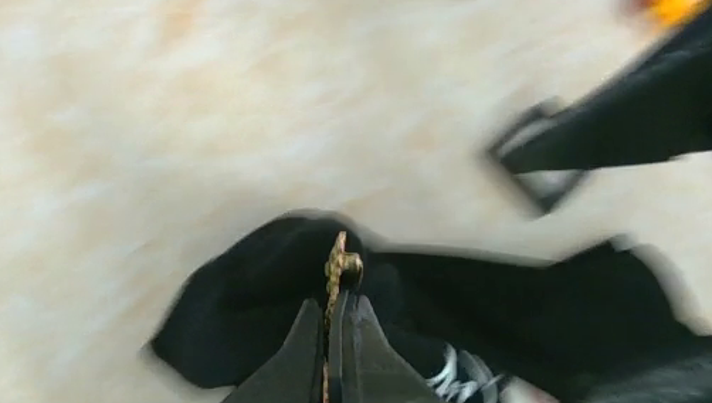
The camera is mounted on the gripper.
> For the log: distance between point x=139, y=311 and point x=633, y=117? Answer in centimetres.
roughly 32.8 centimetres
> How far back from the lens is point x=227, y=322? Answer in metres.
About 0.400 metres.
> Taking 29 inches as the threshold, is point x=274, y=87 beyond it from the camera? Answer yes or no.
No
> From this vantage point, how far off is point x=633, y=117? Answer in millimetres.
Roughly 193 millimetres from the viewpoint.
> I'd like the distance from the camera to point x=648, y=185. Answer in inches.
Maybe 20.2 inches.
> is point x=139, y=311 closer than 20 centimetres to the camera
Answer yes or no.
No
